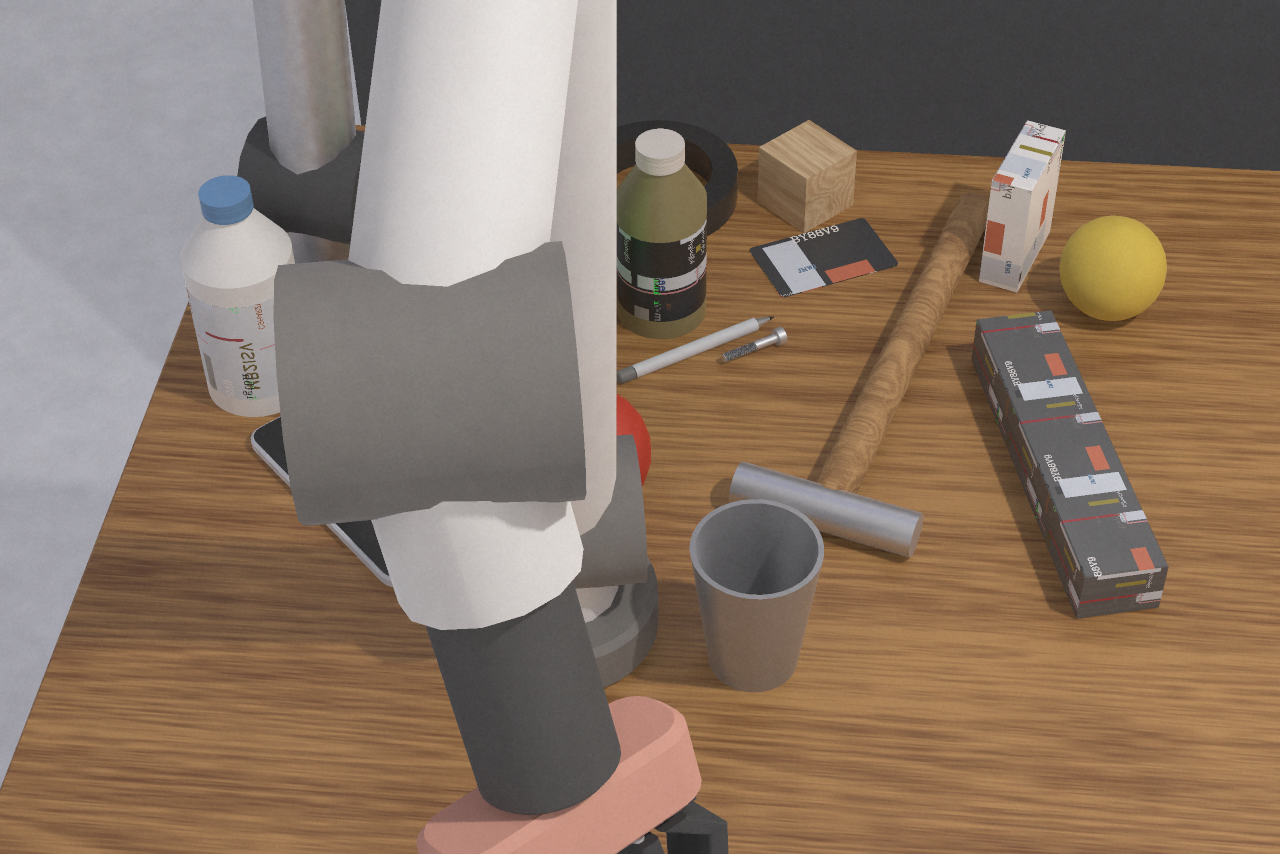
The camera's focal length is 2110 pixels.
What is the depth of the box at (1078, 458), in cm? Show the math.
Actual span ≈ 5.6 cm
Endpoints: (1021, 482), (1112, 445)
Span in pixels = √((1112 − 1021)² + (482 − 445)²) = 98 px
Depth = focal length × actual span / span in pixels = 2110 × 5.6 / 98 = 120.6 cm
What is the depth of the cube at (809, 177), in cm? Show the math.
Actual span ≈ 7.5 cm
Endpoints: (762, 145), (850, 205)
Span in pixels = √((850 − 762)² + (205 − 145)²) = 107 px
Depth = focal length × actual span / span in pixels = 2110 × 7.5 / 107 = 147.9 cm
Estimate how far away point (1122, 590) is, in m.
1.168
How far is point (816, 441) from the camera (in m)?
1.283
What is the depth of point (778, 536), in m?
1.134
